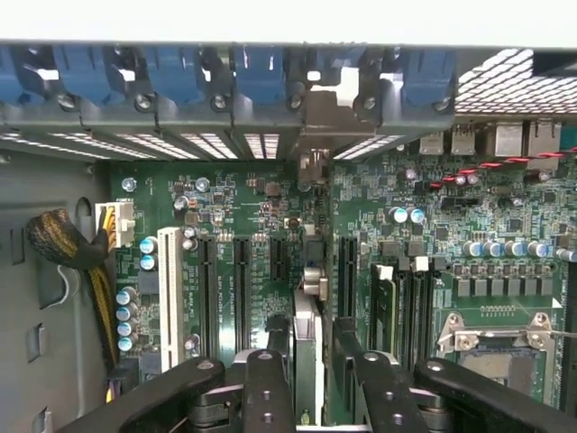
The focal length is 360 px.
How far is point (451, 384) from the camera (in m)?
0.090
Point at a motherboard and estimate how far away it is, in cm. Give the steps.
Pixel: (447, 263)
Edges: (116, 253), (566, 281)
Apparent span = sqrt((566 - 116)^2 + (281 - 253)^2) = 451 px
True span: about 27.4 cm
Depth = focal length * true span / apparent span = 360 * 27.4 / 451 = 21.9 cm
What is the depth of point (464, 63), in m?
0.084
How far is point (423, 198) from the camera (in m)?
0.211
